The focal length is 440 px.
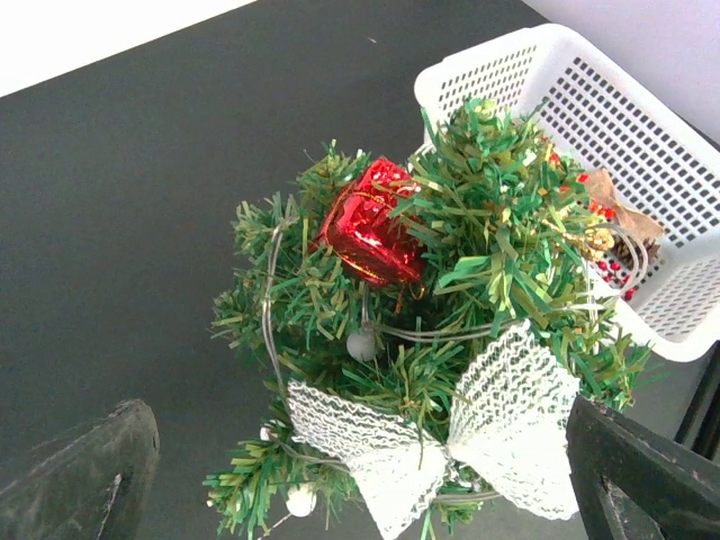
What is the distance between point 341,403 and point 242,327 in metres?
0.076

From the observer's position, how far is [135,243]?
15.69 inches

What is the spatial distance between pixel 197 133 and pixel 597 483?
48.1 centimetres

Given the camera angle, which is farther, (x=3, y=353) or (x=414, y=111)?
(x=414, y=111)

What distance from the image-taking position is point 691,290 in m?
0.435

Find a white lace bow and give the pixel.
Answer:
(455, 433)

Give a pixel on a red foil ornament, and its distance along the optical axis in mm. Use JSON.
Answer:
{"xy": [369, 234], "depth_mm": 149}

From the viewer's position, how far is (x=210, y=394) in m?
0.355

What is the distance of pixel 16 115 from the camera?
1.412ft

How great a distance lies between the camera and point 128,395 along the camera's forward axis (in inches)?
13.47

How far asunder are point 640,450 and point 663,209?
21.82 inches

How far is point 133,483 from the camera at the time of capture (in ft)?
0.280

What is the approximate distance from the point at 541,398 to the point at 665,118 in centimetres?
50.7

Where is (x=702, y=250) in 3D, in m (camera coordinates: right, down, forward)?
(0.386, -0.025, 0.494)

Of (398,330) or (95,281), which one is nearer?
(398,330)

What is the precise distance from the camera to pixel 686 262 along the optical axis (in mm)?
502

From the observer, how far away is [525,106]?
0.580 metres

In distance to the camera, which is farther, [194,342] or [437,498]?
[194,342]

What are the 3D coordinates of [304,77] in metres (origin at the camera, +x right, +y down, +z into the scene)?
(-0.070, -0.240, 0.539)
